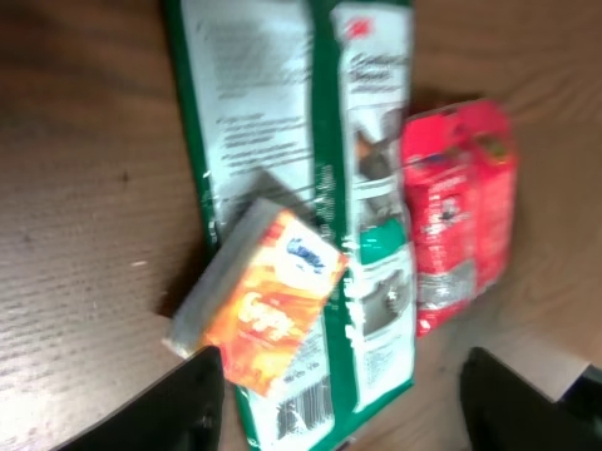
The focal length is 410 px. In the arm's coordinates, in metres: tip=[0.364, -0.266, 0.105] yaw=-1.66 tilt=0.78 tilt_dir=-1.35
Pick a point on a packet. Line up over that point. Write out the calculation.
Packet: pixel (292, 64)
Going straight down, the gripper lands at: (161, 259)
Gap right in the picture: about 0.055 m
Gap up in the picture: about 0.081 m
Picture right, in the arm's axes = (cos(yaw), sin(yaw)) = (cos(-1.66), sin(-1.66)) = (-0.089, -0.996)
Picture up, in the arm's axes = (-sin(yaw), cos(yaw)) = (0.996, -0.089)
Move = gap right * picture right + gap up * picture up = 0.055 * (-0.089, -0.996) + 0.081 * (0.996, -0.089) = (0.076, -0.062) m
Goal = tip + move = (0.364, -0.266) + (0.076, -0.062) = (0.440, -0.328) m
Length of the move = sqrt(0.076^2 + (-0.062)^2) = 0.098 m
Lined up to begin with (within 0.02 m)? 0.098 >= 0.02, so no
